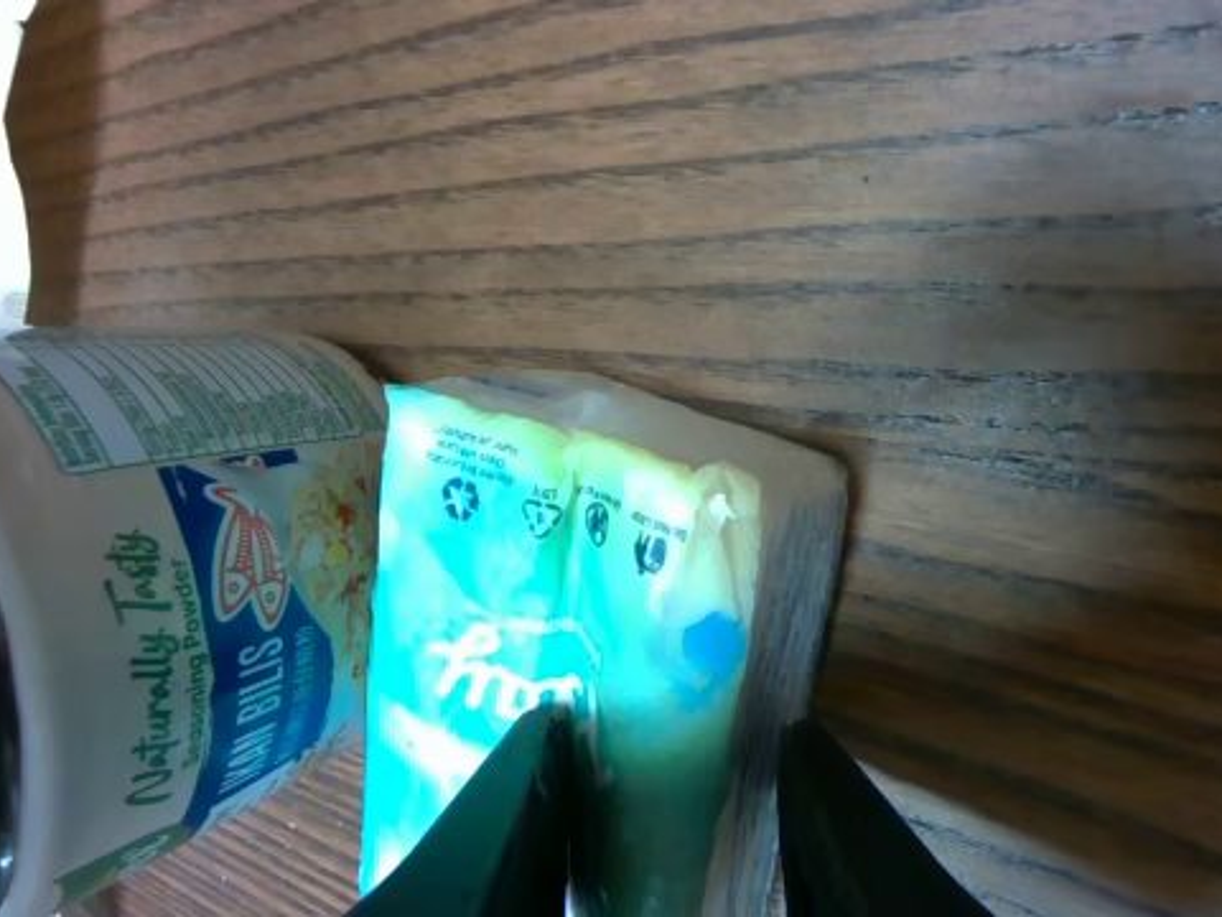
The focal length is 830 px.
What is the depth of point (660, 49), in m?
0.10
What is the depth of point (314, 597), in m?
0.10
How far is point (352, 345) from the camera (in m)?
0.13
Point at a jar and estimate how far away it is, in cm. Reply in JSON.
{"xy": [136, 469], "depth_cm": 8.3}
